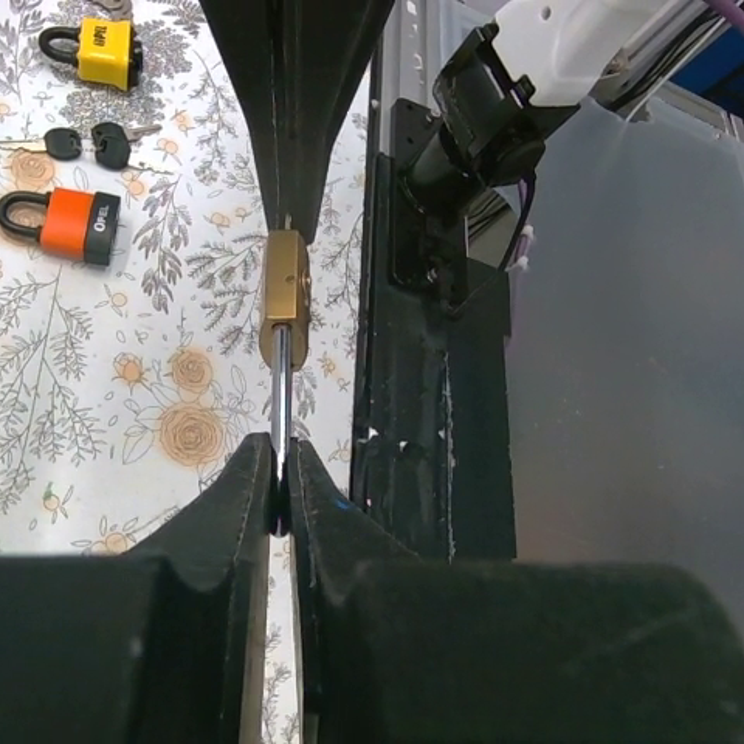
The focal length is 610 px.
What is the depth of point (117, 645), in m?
0.035
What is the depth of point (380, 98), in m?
0.550
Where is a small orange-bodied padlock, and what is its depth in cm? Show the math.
Position in the image: (78, 228)
Edge pixels: (49, 252), (62, 188)
Size in pixels = √((62 − 49)² + (252 − 188)²) = 65 px
True size ≈ 4.2 cm
Distance = focal length × true size / size in pixels = 610 × 4.2 / 65 = 39.4 cm
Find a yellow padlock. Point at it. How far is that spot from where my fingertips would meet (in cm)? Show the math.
Where the fingertips would meet: pixel (279, 451), depth ≈ 14.9 cm
Yellow padlock: pixel (106, 55), depth ≈ 41.7 cm
Forward = object depth − fingertip depth = 41.7 − 14.9 = 26.8 cm
Right of the fingertips ≈ -12.3 cm
Down from the fingertips ≈ -24.1 cm
Total distance = √(forward² + right² + down²) = √(26.8² + (-12.3)² + (-24.1)²) = 38.1 cm
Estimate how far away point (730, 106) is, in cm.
217.3
